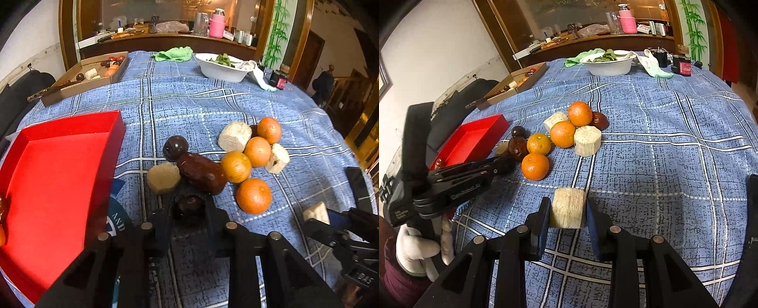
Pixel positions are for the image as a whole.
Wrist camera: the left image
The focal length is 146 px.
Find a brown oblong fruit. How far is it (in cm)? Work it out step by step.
Pixel: (201, 173)
Opposite edges: (177, 160), (225, 184)
Span in the image = √((225 - 177)² + (184 - 160)²) = 54 px
Real span ≈ 5.0 cm
Depth = focal length × real span / span in the image = 146 × 5.0 / 54 = 13.5 cm
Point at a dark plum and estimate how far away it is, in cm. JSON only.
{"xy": [175, 148], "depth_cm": 14.3}
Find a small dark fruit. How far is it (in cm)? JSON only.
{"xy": [189, 207], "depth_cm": 10.6}
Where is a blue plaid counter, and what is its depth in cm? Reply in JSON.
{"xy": [189, 99], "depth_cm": 23.9}
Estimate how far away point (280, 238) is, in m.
0.061
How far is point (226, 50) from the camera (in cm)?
60.5
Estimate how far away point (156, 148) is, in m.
0.165
